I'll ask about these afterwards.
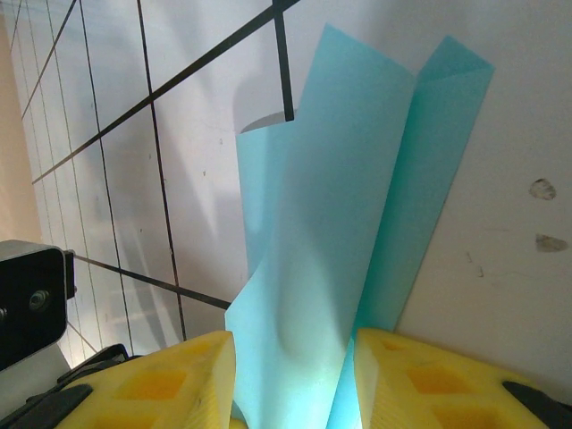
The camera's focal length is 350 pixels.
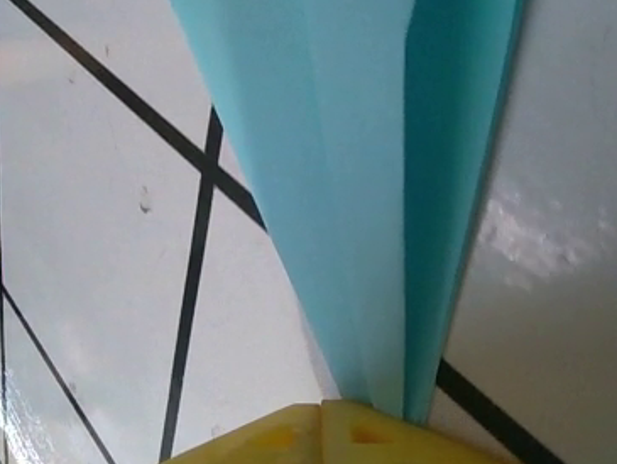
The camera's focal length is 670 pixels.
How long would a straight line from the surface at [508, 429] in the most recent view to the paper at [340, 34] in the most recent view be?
0.048 metres

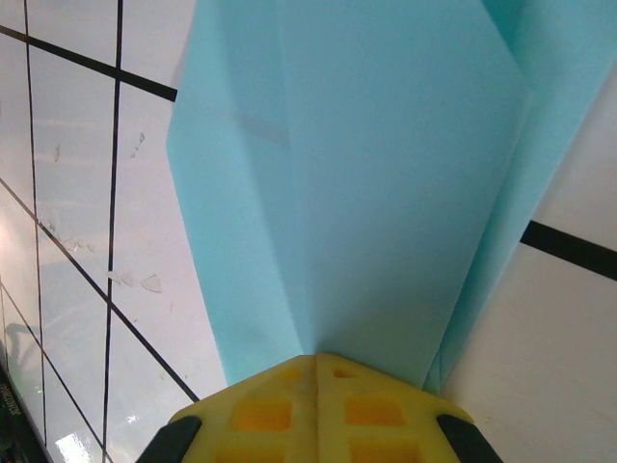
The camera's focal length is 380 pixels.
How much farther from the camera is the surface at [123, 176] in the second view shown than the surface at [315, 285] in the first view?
0.043 metres

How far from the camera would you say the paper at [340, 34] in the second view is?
0.076 metres

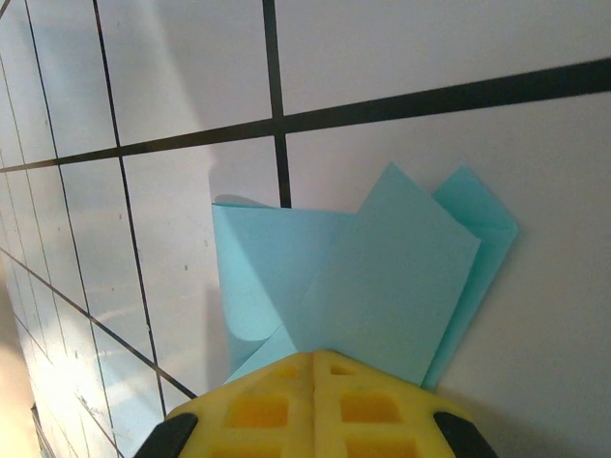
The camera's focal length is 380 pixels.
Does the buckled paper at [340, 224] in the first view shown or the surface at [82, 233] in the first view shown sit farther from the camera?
The surface at [82, 233] in the first view shown

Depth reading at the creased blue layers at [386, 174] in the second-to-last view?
0.071 metres

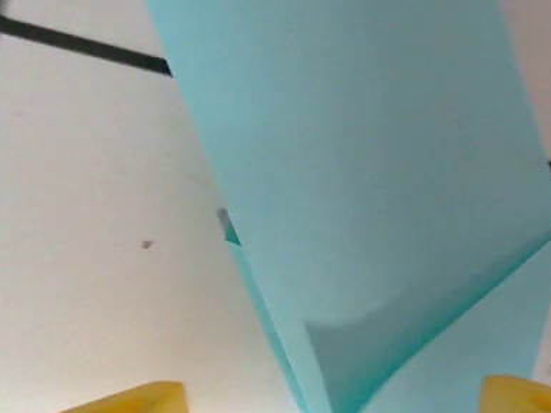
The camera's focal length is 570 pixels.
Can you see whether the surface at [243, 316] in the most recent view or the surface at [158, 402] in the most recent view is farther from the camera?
The surface at [243, 316] in the most recent view

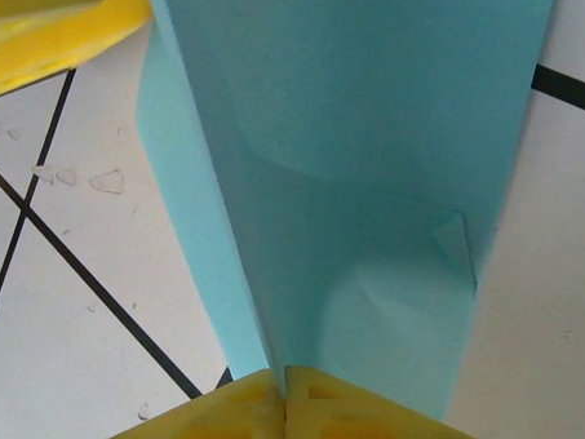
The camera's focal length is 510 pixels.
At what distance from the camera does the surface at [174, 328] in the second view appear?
0.129 metres

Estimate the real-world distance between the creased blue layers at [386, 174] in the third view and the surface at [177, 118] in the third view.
0.076 metres

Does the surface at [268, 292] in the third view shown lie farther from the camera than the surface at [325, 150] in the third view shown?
Yes

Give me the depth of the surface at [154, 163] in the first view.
0.186 metres

